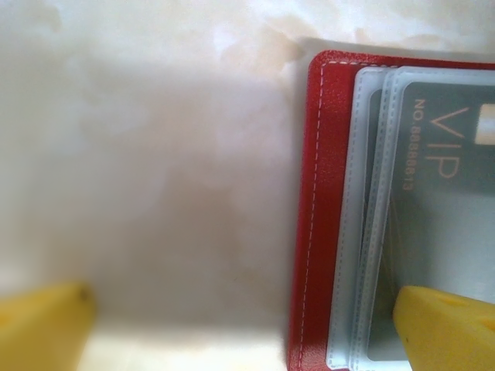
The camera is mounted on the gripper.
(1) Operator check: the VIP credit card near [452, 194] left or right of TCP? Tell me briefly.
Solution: The VIP credit card near [452, 194]? right.
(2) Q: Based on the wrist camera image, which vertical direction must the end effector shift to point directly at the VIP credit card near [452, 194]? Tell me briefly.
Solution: Up, toward the VIP credit card near [452, 194].
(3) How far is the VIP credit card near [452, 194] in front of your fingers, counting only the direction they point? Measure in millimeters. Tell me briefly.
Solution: 10 millimeters or so.
